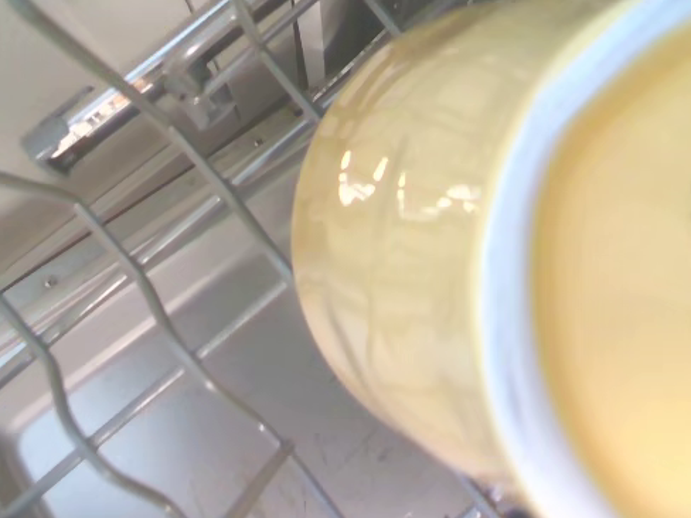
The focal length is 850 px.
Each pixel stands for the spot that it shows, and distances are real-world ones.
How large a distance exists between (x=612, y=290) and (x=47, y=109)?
1.290 feet

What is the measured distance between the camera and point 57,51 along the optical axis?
390 millimetres

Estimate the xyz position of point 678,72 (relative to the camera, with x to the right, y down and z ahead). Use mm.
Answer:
(40, -22, 101)

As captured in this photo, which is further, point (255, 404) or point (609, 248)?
point (255, 404)

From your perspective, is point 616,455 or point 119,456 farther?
point 119,456

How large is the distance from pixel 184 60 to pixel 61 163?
5.4 centimetres

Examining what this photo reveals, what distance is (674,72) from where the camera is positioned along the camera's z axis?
0.101m

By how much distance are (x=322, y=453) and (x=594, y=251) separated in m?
0.446

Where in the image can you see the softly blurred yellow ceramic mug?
(412, 252)

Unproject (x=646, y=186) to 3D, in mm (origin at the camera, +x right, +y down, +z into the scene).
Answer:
(36, -9, 101)

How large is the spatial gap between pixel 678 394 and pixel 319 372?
0.440 metres

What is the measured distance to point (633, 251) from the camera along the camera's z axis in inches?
4.00

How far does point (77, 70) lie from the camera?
418 millimetres

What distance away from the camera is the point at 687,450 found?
0.102 m

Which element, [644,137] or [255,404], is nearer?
[644,137]

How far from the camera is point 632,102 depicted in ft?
0.331

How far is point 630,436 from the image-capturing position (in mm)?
101

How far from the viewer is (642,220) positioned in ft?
0.333
